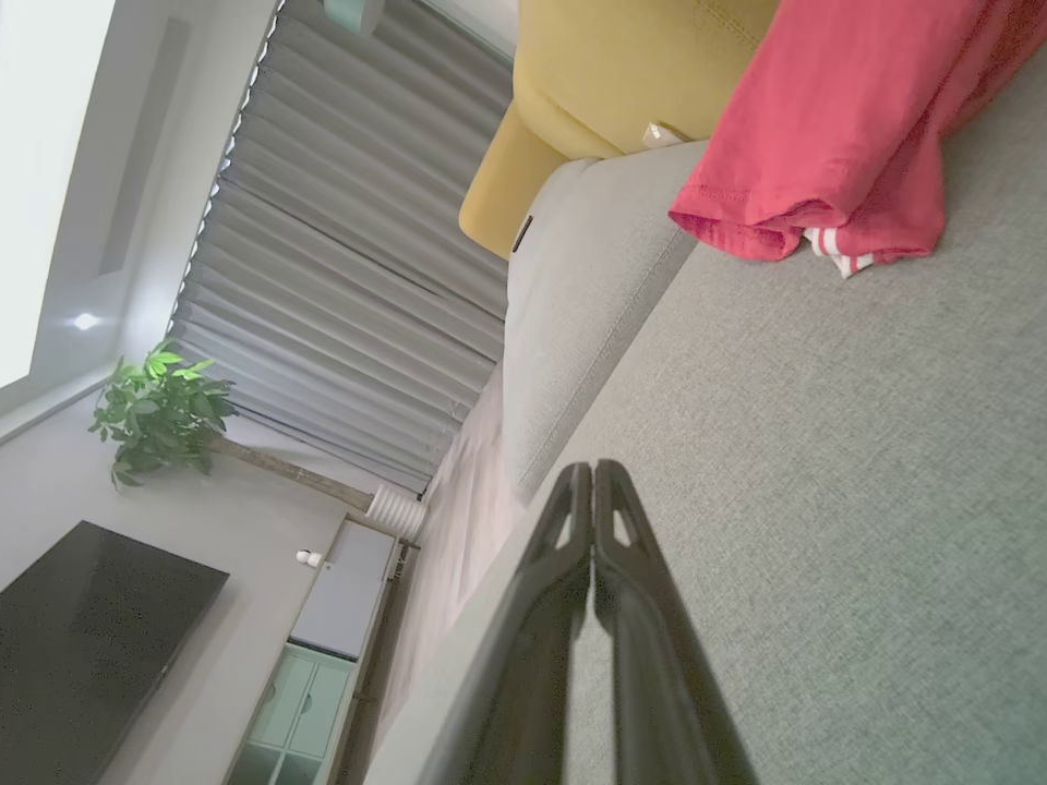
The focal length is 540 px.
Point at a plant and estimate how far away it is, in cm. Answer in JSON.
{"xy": [156, 409], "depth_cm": 295.3}
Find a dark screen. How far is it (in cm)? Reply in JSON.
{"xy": [31, 654], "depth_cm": 192.5}
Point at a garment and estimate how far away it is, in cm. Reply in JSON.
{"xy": [849, 120], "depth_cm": 19.8}
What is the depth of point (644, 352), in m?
0.401
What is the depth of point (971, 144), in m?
0.197
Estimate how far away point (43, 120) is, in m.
2.263
